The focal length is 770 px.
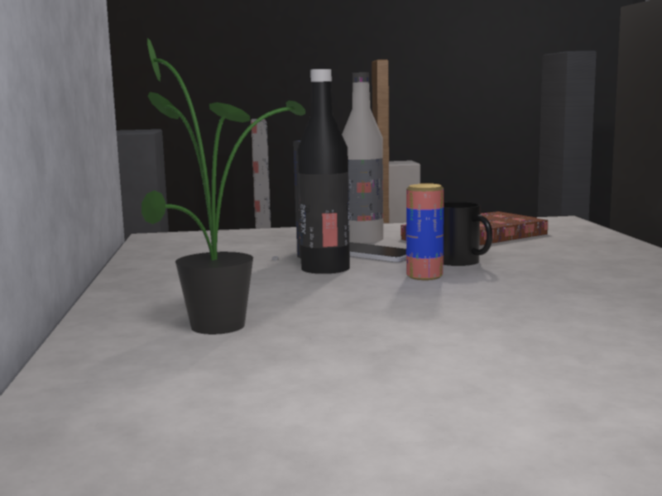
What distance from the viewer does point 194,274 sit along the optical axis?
0.851m

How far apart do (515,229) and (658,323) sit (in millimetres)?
517

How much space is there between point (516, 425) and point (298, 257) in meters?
0.695

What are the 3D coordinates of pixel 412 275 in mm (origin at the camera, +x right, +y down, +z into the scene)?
(117, 40, 1106)

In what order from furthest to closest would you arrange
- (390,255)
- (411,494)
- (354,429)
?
(390,255), (354,429), (411,494)

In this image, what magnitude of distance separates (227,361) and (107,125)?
0.770 m

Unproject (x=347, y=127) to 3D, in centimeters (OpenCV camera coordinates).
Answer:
(2.9, -21.5, 137.1)

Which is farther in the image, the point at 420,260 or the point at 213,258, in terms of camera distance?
the point at 420,260

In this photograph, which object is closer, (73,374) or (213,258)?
(73,374)

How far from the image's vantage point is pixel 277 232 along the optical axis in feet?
4.948

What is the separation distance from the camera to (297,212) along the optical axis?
1.256 metres

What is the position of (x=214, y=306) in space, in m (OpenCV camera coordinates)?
(-0.131, 0.065, 0.862)

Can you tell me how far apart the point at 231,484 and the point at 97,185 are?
86.0 cm

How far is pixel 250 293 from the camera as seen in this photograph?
105.5cm

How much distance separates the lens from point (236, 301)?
2.860 ft

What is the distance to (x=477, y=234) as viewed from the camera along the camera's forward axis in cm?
119.0

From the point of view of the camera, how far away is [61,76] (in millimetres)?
1070

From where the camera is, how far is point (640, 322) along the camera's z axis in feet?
2.900

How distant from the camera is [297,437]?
608mm

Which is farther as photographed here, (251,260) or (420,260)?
(420,260)

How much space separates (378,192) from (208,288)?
1.938 feet

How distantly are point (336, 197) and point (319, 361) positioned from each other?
0.405 m

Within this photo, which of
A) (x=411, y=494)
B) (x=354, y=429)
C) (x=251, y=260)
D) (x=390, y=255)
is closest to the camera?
(x=411, y=494)
